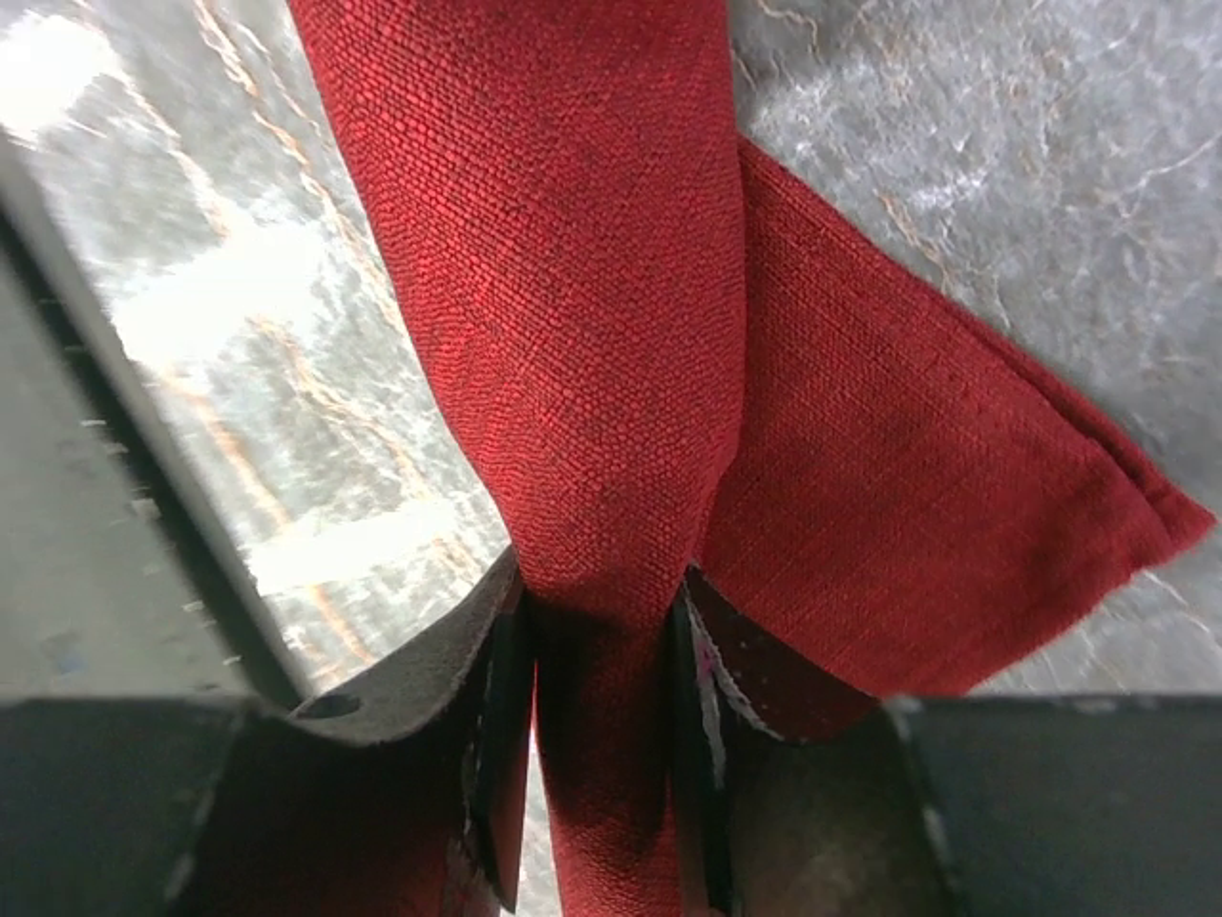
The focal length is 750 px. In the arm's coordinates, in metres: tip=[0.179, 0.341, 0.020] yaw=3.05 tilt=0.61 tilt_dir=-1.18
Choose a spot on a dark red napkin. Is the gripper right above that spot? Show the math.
Dark red napkin: pixel (680, 371)
Going straight down, the gripper lands at: (613, 543)
Error right in the picture ≈ 0.022 m
Error up in the picture ≈ 0.045 m
Picture right, in the arm's axes = (cos(yaw), sin(yaw)) = (cos(3.05), sin(3.05)) = (-0.996, 0.091)
Picture up, in the arm's axes = (-sin(yaw), cos(yaw)) = (-0.091, -0.996)
Move = error right * picture right + error up * picture up = 0.022 * (-0.996, 0.091) + 0.045 * (-0.091, -0.996) = (-0.026, -0.043) m
Target = tip + move = (0.179, 0.341) + (-0.026, -0.043) = (0.153, 0.298) m
Length of the move = sqrt((-0.026)^2 + (-0.043)^2) = 0.050 m
Lined up (within 0.02 m)? 0.050 >= 0.02, so no
